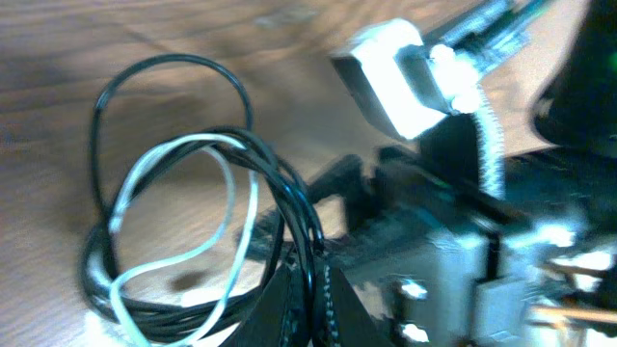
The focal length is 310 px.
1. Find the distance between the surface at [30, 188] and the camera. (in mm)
~188 mm
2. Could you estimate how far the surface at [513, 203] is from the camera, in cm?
~13.3 cm
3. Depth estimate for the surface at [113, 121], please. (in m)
~0.220 m
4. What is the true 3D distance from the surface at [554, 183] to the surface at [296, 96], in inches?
~9.2 in
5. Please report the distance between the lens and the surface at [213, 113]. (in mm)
~264 mm
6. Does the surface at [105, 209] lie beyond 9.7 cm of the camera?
yes
